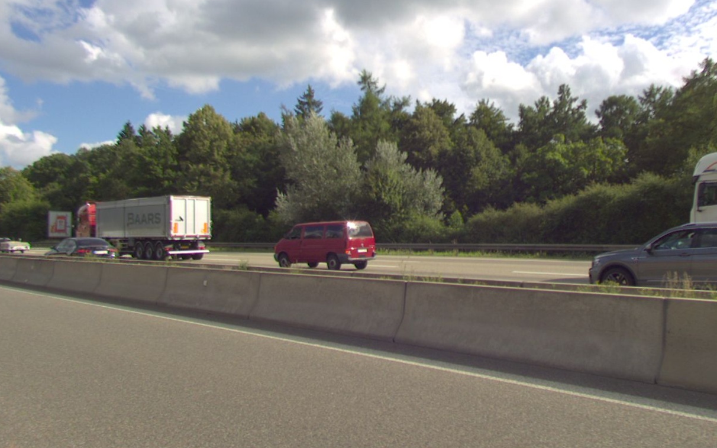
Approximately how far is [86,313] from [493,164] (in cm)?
4988

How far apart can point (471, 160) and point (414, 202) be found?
10606 millimetres

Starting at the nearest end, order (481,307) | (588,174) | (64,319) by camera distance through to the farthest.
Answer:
(481,307), (64,319), (588,174)

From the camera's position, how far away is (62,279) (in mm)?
17635

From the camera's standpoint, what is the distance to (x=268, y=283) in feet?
34.1

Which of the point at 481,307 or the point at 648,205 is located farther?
the point at 648,205

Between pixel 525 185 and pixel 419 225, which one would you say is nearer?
pixel 419 225

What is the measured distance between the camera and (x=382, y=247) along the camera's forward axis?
23027mm

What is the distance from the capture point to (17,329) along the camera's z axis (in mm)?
10373

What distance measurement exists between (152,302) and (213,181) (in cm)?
6010

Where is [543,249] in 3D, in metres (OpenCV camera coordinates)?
(10.29, 1.36, 31.93)

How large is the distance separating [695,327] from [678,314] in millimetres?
200

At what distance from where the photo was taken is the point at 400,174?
50.3 meters

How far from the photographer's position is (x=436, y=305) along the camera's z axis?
300 inches

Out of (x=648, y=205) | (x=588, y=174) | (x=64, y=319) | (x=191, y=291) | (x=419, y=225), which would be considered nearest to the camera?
(x=64, y=319)

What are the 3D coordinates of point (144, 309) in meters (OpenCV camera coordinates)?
(-4.27, 1.69, 12.46)

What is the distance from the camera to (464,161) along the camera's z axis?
5757cm

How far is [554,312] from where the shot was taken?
6.34 m

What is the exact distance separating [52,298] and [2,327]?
536 cm

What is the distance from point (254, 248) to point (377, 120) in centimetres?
1936

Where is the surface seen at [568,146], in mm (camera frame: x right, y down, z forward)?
(21262, -7597, 57839)

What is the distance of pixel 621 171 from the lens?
54.1m

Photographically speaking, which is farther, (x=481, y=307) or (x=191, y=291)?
(x=191, y=291)
